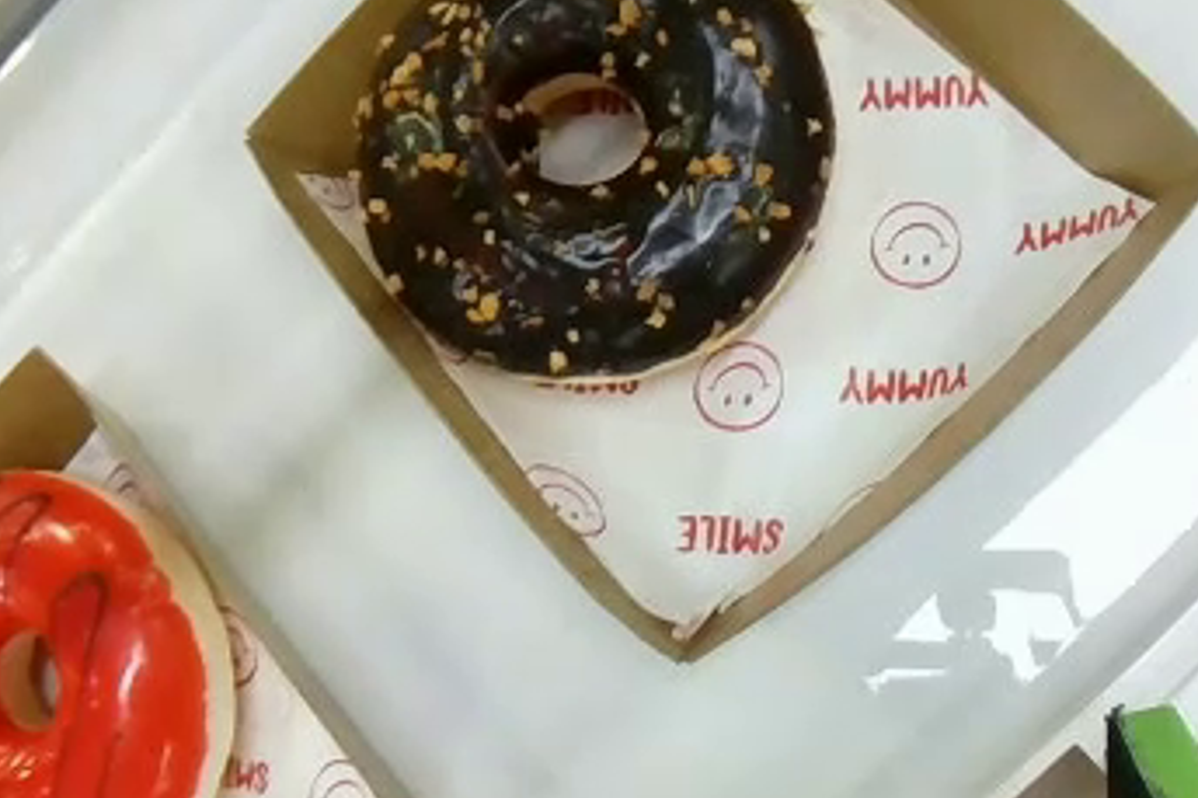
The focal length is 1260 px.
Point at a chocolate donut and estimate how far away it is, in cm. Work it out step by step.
Location: (545, 277)
Edge pixels: (360, 146), (830, 146)
Size in pixels = 830 - 360 = 470 px
Physical size ~ 8.8 cm
Depth = focal length * physical size / size in pixels = 1260 * 8.8 / 470 = 23.6 cm
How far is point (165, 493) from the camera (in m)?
0.263
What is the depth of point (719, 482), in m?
0.240
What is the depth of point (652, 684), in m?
0.243
